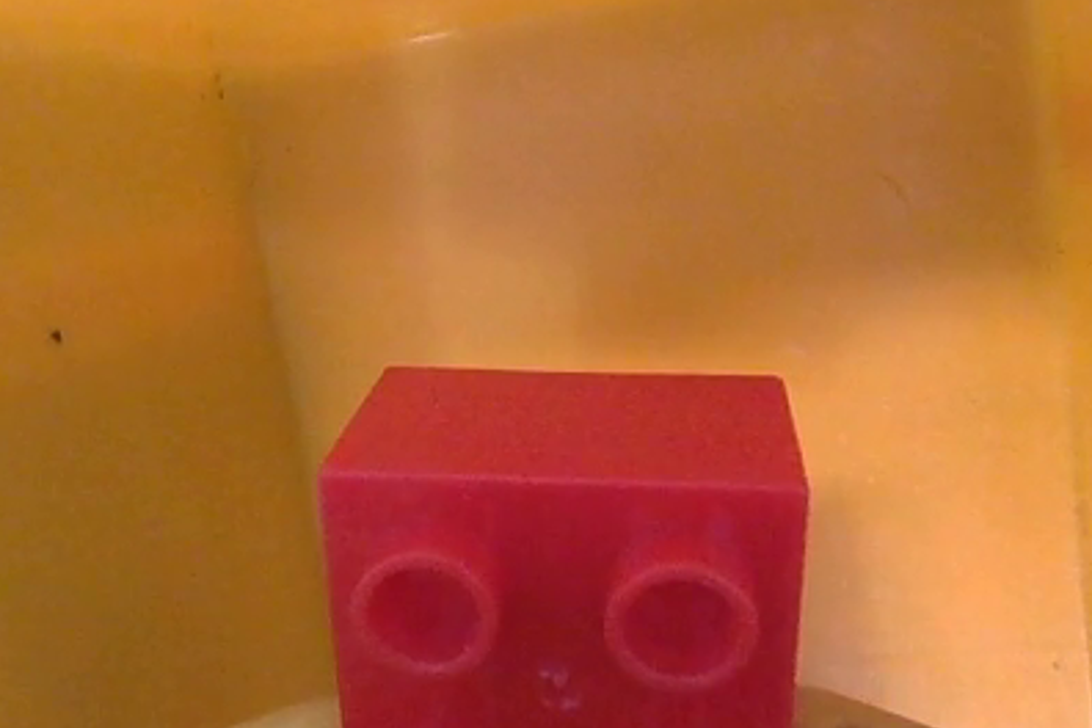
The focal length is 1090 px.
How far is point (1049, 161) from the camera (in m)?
0.12
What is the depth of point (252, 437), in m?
0.13
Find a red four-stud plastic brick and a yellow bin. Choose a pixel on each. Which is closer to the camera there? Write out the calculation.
Red four-stud plastic brick: at (569, 550), depth ≈ 7.1 cm
Yellow bin: at (941, 53), depth ≈ 12.5 cm
Comparison: 7.1 < 12.5
Answer: red four-stud plastic brick
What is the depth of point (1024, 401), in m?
0.13
